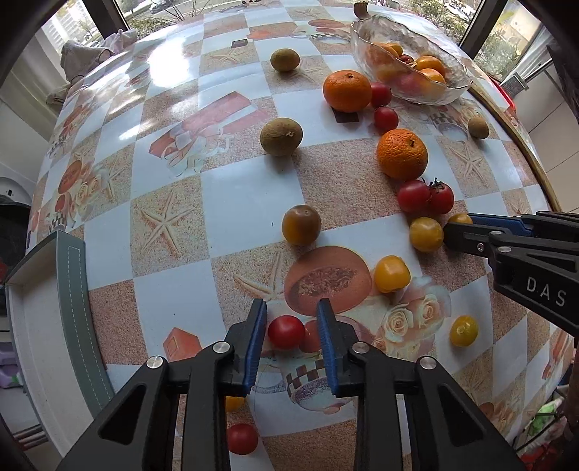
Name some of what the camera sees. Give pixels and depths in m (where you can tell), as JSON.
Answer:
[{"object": "grey-edged box", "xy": [74, 290]}, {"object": "red cherry tomato", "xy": [286, 332], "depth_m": 0.112}]

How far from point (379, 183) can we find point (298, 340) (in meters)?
0.11

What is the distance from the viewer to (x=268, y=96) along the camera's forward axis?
158mm

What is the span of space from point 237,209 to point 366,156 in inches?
3.86

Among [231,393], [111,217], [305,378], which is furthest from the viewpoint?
[111,217]

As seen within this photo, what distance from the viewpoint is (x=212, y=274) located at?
13.1 centimetres

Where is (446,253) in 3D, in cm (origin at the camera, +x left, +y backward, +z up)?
(-11.0, -13.2, -0.4)

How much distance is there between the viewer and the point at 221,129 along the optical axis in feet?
0.50

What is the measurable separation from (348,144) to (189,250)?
5.28 inches

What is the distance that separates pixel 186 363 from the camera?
72mm

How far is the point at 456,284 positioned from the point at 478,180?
0.10 meters

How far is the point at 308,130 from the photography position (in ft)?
0.49

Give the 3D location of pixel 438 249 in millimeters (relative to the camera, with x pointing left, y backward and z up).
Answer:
(-103, -132, -1)

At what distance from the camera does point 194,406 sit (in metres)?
0.05

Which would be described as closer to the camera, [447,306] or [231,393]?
[231,393]

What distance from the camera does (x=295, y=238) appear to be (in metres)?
0.12

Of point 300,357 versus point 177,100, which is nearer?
point 300,357

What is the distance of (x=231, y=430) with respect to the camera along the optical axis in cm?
10.0
